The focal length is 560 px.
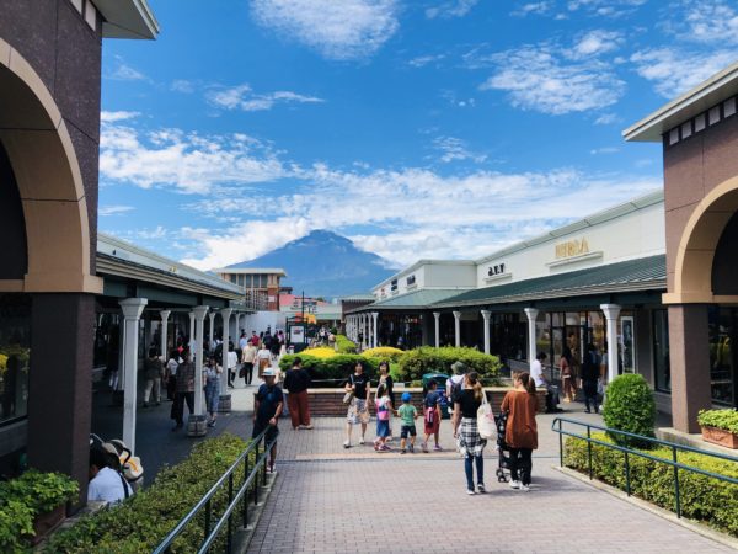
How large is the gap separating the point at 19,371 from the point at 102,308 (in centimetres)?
882

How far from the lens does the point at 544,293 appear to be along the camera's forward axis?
18203mm

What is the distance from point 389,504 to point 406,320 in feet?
115

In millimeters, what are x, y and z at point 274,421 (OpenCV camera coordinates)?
(-1562, 2399, 9297)

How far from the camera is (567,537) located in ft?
20.3

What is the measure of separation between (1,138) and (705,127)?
35.8ft

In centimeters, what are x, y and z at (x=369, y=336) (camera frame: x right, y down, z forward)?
(5, 443, 4156)

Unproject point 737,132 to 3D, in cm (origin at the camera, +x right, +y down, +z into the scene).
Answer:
(609, -239, 927)

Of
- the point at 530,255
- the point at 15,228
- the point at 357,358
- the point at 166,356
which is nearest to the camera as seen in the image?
the point at 15,228

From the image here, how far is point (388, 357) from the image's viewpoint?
2181 cm

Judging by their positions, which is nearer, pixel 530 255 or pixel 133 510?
pixel 133 510

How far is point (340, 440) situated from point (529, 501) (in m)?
5.85

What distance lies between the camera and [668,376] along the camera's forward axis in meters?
16.5

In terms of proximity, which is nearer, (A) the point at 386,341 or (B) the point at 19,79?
(B) the point at 19,79

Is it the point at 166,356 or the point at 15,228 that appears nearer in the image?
the point at 15,228

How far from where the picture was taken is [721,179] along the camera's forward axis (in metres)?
9.71

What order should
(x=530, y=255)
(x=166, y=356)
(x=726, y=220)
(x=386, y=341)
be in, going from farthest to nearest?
(x=386, y=341)
(x=530, y=255)
(x=166, y=356)
(x=726, y=220)

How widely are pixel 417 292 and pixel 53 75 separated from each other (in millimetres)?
35250

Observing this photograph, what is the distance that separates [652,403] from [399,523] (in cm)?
503

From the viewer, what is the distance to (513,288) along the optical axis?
2686 cm

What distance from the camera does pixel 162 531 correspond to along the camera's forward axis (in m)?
4.88

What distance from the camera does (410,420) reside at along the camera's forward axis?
11242mm

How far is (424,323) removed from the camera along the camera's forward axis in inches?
1518
